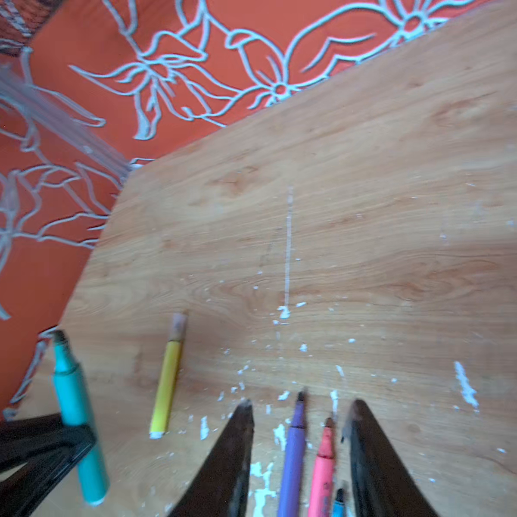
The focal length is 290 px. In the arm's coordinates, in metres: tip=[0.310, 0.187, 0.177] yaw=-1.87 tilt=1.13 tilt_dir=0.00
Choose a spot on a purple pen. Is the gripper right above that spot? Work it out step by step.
Purple pen: at (294, 449)
Spot straight below the gripper: (415, 435)
Error right in the image ≈ -0.095 m
Error up in the image ≈ -0.007 m
Image right, in the arm's axes = (cos(yaw), sin(yaw)) = (cos(-1.87), sin(-1.87)) = (-0.295, -0.956)
Image up, in the arm's axes = (-sin(yaw), cos(yaw)) = (0.956, -0.295)
Move = error right * image right + error up * image up = -0.095 * (-0.295, -0.956) + (-0.007) * (0.956, -0.295) = (0.021, 0.093) m
Goal = tip + move = (0.310, 0.187) + (0.021, 0.093) = (0.331, 0.280) m
Distance to move = sqrt(0.021^2 + 0.093^2) = 0.095 m
Lined up (within 0.02 m)? 0.095 >= 0.02, so no
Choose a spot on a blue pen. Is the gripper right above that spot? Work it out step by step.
Blue pen: at (70, 386)
Spot straight below the gripper: (415, 435)
Error right in the image ≈ -0.167 m
Error up in the image ≈ 0.024 m
Image right, in the arm's axes = (cos(yaw), sin(yaw)) = (cos(-1.87), sin(-1.87)) = (-0.295, -0.956)
Image up, in the arm's axes = (-sin(yaw), cos(yaw)) = (0.956, -0.295)
Move = error right * image right + error up * image up = -0.167 * (-0.295, -0.956) + 0.024 * (0.956, -0.295) = (0.072, 0.153) m
Goal = tip + move = (0.310, 0.187) + (0.072, 0.153) = (0.382, 0.340) m
Distance to move = sqrt(0.072^2 + 0.153^2) = 0.169 m
Lined up (within 0.02 m)? 0.169 >= 0.02, so no
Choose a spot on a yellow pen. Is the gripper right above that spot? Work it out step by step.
Yellow pen: at (179, 318)
Spot straight below the gripper: (415, 435)
Error right in the image ≈ -0.275 m
Error up in the image ≈ 0.133 m
Image right, in the arm's axes = (cos(yaw), sin(yaw)) = (cos(-1.87), sin(-1.87)) = (-0.295, -0.956)
Image up, in the arm's axes = (-sin(yaw), cos(yaw)) = (0.956, -0.295)
Move = error right * image right + error up * image up = -0.275 * (-0.295, -0.956) + 0.133 * (0.956, -0.295) = (0.208, 0.224) m
Goal = tip + move = (0.310, 0.187) + (0.208, 0.224) = (0.518, 0.411) m
Distance to move = sqrt(0.208^2 + 0.224^2) = 0.306 m
Lined up (within 0.02 m)? 0.306 >= 0.02, so no
